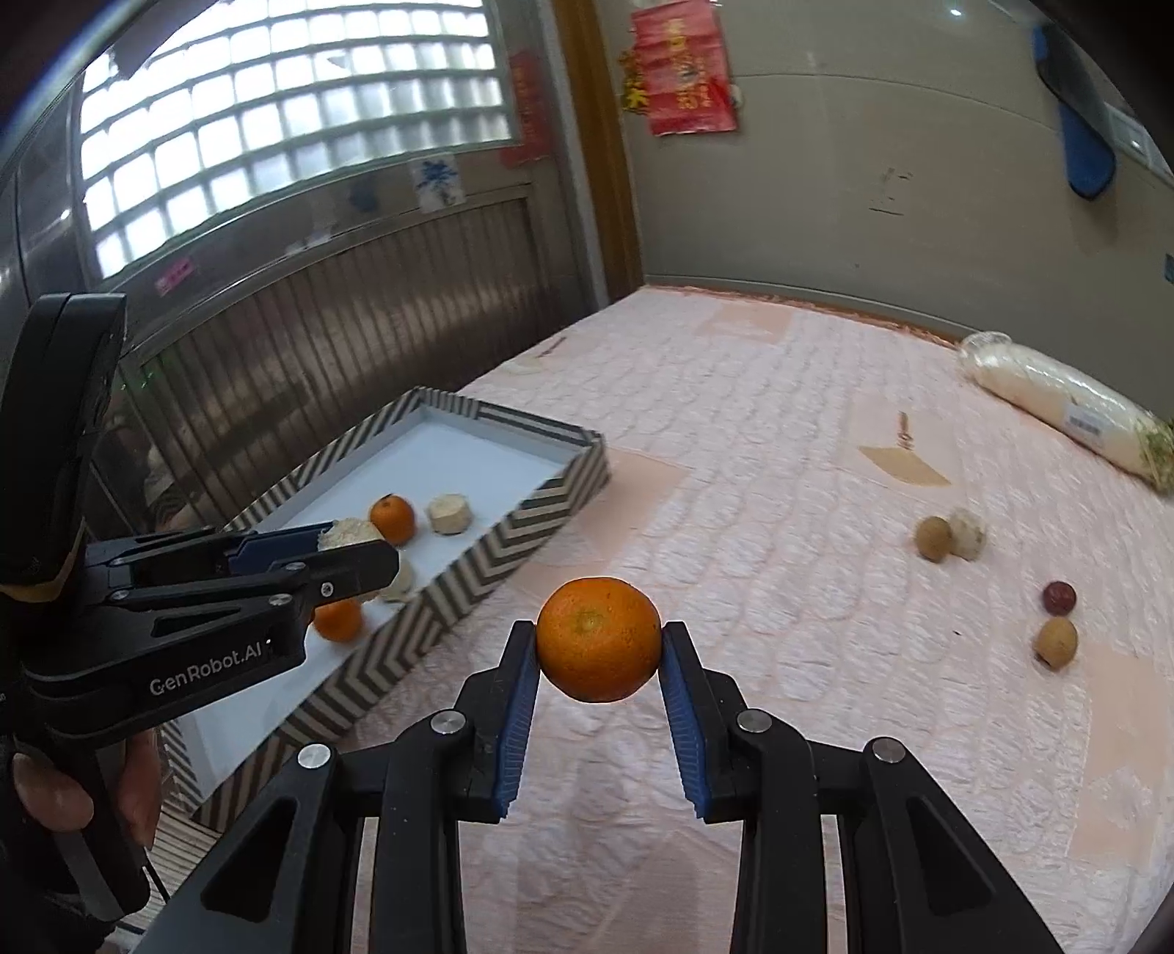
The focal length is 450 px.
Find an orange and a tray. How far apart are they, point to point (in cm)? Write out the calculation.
Orange: pixel (599, 639), depth ≈ 10.6 cm
Tray: pixel (514, 540), depth ≈ 24.3 cm
Offset across the image ≈ 4.6 cm
Depth offset = 24.3 - 10.6 = 13.7 cm
Total distance = √(offset across the image² + depth offset²) = √(4.6² + 13.7²) = 14.5 cm
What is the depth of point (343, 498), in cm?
33.9
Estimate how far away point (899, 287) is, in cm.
52.5
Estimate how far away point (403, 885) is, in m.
0.041
